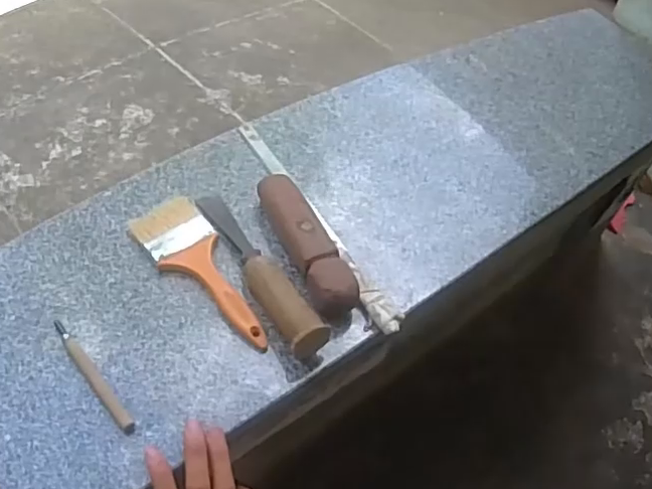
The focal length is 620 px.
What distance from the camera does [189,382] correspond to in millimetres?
497

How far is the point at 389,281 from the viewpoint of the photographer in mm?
597

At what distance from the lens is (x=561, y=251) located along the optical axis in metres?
1.48

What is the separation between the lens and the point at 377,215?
0.65m

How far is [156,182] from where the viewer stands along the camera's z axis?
2.094 ft

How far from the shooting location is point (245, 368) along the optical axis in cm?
51.6

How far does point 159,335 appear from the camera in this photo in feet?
1.72

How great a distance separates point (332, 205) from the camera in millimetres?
654
